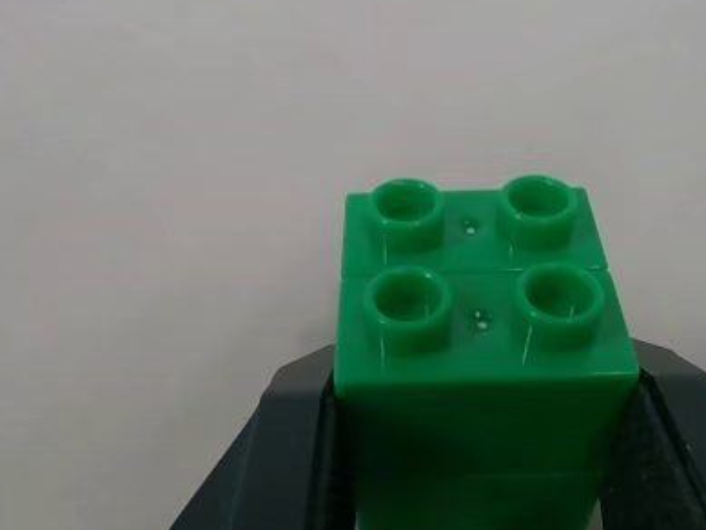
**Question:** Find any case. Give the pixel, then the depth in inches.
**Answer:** I can't find the case in this picture.

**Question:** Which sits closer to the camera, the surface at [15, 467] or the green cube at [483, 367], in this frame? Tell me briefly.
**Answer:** The green cube at [483, 367].

